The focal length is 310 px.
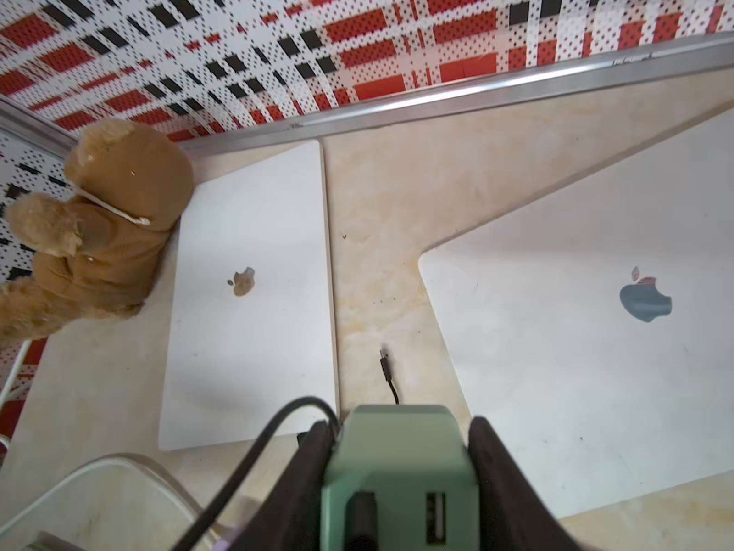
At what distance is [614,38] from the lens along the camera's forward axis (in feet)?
0.965

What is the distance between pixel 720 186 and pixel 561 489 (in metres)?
0.253

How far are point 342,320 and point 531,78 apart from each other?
33.0 cm

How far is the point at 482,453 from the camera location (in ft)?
0.230

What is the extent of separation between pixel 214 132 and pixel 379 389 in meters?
0.464

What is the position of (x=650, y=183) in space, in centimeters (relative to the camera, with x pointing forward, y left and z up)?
(23.8, -24.1, 7.3)

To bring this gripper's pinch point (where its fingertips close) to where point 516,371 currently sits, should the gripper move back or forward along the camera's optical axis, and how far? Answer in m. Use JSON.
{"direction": "forward", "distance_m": 0.145}

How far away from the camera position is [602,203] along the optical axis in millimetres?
249

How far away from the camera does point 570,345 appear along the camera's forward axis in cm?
23.0

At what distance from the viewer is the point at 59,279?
1.184 feet

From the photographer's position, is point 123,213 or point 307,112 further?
point 307,112

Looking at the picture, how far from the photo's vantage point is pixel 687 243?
0.710 feet

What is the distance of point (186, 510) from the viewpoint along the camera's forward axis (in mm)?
329

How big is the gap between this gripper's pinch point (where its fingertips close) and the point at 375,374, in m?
0.205

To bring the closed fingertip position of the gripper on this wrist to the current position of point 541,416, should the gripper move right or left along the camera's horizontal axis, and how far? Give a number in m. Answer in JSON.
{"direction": "right", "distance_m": 0.124}

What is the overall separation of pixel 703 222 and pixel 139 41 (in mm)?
601

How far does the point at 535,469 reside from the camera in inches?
8.58

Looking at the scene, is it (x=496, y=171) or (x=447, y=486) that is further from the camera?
(x=496, y=171)

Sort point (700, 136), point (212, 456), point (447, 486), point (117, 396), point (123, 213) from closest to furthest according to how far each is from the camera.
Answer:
point (447, 486)
point (700, 136)
point (212, 456)
point (123, 213)
point (117, 396)

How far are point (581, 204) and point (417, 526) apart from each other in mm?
281

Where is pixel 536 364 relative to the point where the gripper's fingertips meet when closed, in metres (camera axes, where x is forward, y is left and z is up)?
(0.141, -0.126, -0.017)

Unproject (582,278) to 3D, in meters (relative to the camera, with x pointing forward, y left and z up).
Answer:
(0.239, -0.179, -0.002)

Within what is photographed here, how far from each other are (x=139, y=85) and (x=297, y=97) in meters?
0.214

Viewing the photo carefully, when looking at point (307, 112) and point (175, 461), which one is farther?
point (307, 112)

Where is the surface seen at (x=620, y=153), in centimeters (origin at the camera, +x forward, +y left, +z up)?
(26.7, -23.9, 10.8)

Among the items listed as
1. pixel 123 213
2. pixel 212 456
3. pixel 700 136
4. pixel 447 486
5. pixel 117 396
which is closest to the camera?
pixel 447 486

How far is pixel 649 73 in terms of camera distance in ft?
0.938
